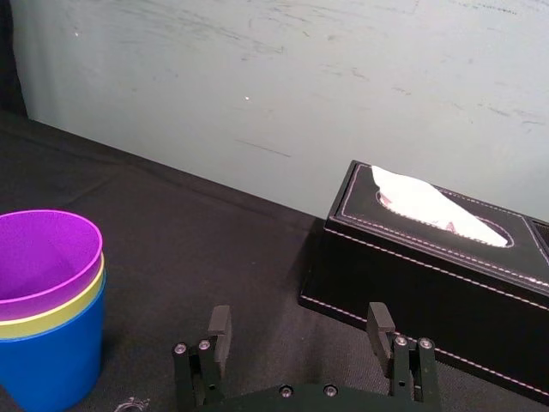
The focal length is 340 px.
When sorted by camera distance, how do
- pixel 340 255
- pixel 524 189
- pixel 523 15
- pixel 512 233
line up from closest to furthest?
pixel 340 255
pixel 512 233
pixel 523 15
pixel 524 189

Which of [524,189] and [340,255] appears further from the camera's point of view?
[524,189]

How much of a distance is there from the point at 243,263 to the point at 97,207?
0.554 feet

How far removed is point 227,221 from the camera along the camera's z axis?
0.379m

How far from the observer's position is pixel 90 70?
2.402 feet

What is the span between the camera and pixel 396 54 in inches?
20.74

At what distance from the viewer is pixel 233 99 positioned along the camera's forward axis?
2.147 feet

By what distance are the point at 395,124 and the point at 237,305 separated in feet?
1.438

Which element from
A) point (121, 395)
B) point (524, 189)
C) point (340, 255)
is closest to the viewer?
point (121, 395)

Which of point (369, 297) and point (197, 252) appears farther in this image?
point (197, 252)

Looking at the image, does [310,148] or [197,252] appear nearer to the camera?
[197,252]

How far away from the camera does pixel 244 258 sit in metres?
0.333

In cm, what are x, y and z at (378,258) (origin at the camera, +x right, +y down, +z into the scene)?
(7.4, 3.5, 24.7)

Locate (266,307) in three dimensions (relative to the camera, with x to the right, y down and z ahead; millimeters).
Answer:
(-10, 82, 288)

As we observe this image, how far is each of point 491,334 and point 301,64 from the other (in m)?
0.495

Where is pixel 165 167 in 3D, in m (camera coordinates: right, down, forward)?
(-0.149, -0.058, 0.448)

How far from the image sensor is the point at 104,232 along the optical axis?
0.327 m

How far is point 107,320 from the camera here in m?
0.248

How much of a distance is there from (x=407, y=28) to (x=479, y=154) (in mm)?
233

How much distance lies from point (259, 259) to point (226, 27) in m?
0.461

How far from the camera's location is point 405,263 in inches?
9.50

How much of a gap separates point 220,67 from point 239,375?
56.1 cm

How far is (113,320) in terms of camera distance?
25.0 cm
